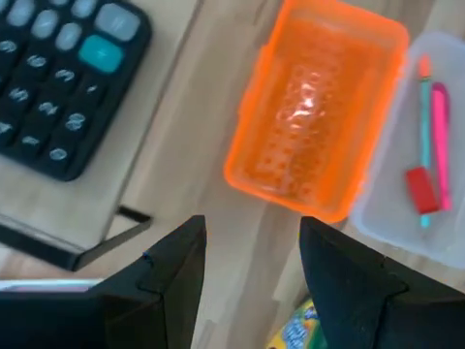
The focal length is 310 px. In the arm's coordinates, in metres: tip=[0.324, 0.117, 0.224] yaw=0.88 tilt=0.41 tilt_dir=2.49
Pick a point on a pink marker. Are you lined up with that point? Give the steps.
Pink marker: at (442, 136)
Spot straight below the gripper: (243, 208)
Error right in the picture ≈ 0.215 m
Error up in the picture ≈ 0.078 m
Picture right, in the arm's axes = (cos(yaw), sin(yaw)) = (cos(0.88), sin(0.88)) = (0.637, 0.771)
Picture up, in the arm's axes = (-sin(yaw), cos(yaw)) = (-0.771, 0.637)
Move = error right * picture right + error up * picture up = 0.215 * (0.637, 0.771) + 0.078 * (-0.771, 0.637) = (0.077, 0.215) m
Goal = tip + move = (0.324, 0.117) + (0.077, 0.215) = (0.401, 0.332) m
Distance to move = sqrt(0.077^2 + 0.215^2) = 0.228 m
Lined up (within 0.02 m)? 0.228 >= 0.02, so no
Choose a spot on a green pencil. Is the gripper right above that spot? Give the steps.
Green pencil: at (423, 115)
Spot straight below the gripper: (243, 208)
Error right in the picture ≈ 0.200 m
Error up in the picture ≈ 0.102 m
Picture right, in the arm's axes = (cos(yaw), sin(yaw)) = (cos(0.88), sin(0.88)) = (0.637, 0.771)
Picture up, in the arm's axes = (-sin(yaw), cos(yaw)) = (-0.771, 0.637)
Move = error right * picture right + error up * picture up = 0.200 * (0.637, 0.771) + 0.102 * (-0.771, 0.637) = (0.049, 0.219) m
Goal = tip + move = (0.324, 0.117) + (0.049, 0.219) = (0.373, 0.336) m
Distance to move = sqrt(0.049^2 + 0.219^2) = 0.224 m
Lined up (within 0.02 m)? 0.224 >= 0.02, so no
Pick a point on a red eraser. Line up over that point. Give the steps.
Red eraser: at (421, 189)
Spot straight below the gripper: (243, 208)
Error right in the picture ≈ 0.192 m
Error up in the picture ≈ 0.021 m
Picture right, in the arm's axes = (cos(yaw), sin(yaw)) = (cos(0.88), sin(0.88)) = (0.637, 0.771)
Picture up, in the arm's axes = (-sin(yaw), cos(yaw)) = (-0.771, 0.637)
Move = error right * picture right + error up * picture up = 0.192 * (0.637, 0.771) + 0.021 * (-0.771, 0.637) = (0.106, 0.161) m
Goal = tip + move = (0.324, 0.117) + (0.106, 0.161) = (0.430, 0.278) m
Distance to move = sqrt(0.106^2 + 0.161^2) = 0.193 m
Lined up before the move (within 0.02 m)? 0.193 >= 0.02, so no
